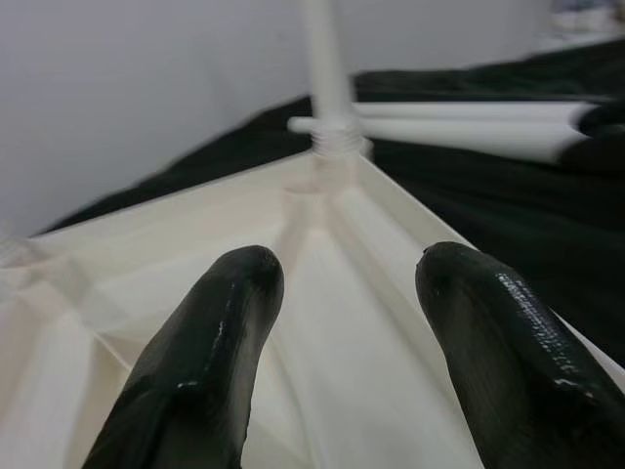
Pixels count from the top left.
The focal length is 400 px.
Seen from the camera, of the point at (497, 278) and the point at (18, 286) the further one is the point at (18, 286).
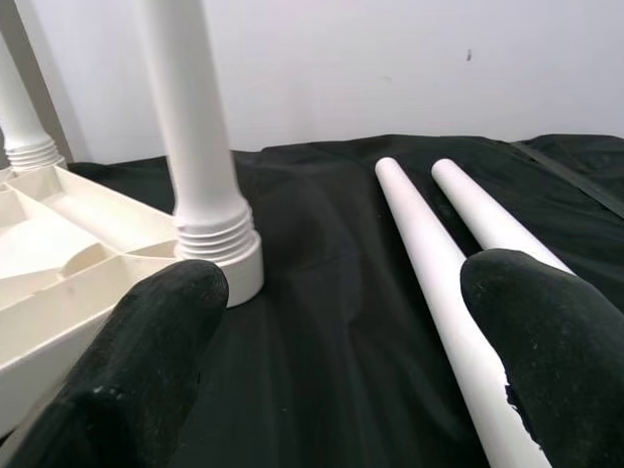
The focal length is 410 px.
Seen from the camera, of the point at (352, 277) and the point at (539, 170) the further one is the point at (539, 170).
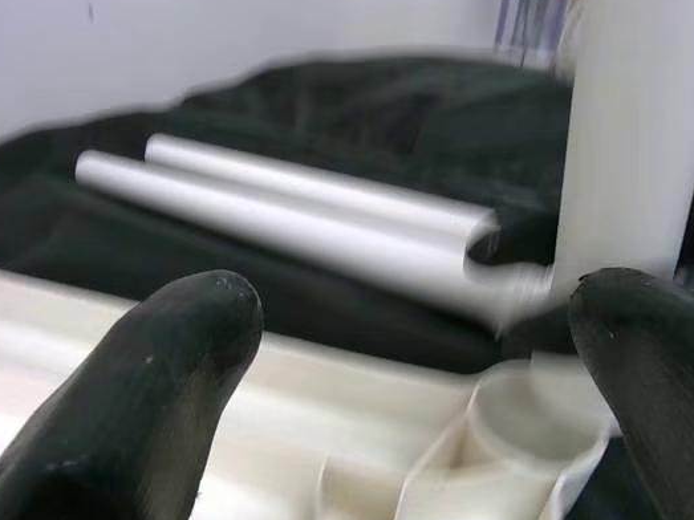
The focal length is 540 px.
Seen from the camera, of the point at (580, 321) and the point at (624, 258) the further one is the point at (624, 258).
